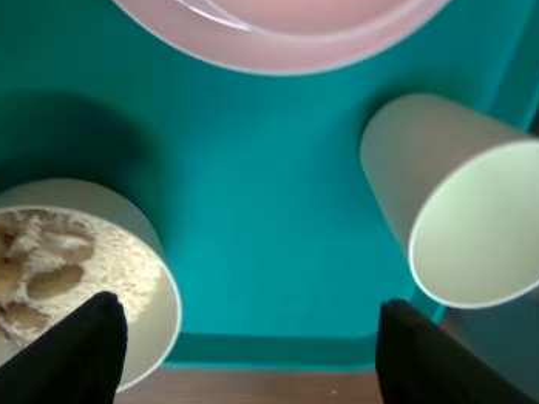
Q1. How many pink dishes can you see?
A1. Just one.

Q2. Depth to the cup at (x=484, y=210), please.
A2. about 23.1 centimetres

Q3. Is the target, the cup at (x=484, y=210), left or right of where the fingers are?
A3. right

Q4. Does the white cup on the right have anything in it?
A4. No, the white cup on the right looks empty.

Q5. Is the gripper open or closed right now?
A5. It's open.

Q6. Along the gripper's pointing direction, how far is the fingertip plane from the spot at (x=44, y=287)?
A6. about 12.1 centimetres

